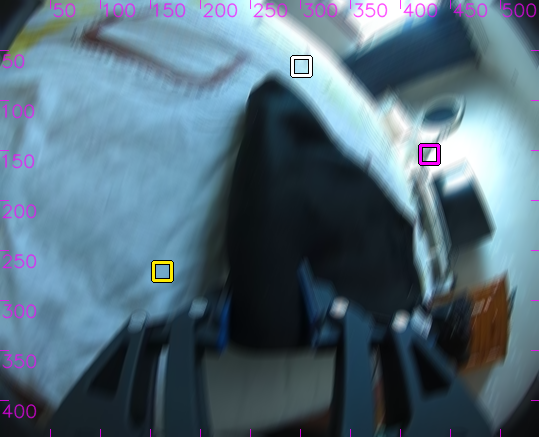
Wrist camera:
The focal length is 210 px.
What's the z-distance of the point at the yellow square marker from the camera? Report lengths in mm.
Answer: 100
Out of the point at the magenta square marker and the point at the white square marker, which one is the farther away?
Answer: point at the magenta square marker
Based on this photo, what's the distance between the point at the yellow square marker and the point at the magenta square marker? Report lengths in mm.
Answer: 2785
